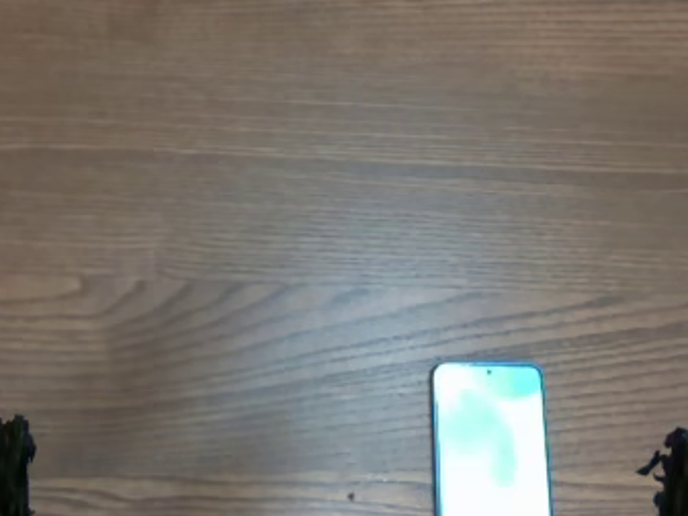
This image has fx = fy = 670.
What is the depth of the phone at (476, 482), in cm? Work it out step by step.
Real span ≈ 7.4 cm
Edges: (435, 484), (547, 480)
Apparent span = √((547 − 435)² + (484 − 480)²) = 112 px
Distance = focal length × real span / apparent span = 670 × 7.4 / 112 = 44.3 cm
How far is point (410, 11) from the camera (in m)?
0.52
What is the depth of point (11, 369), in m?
0.41
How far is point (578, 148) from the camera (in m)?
0.51
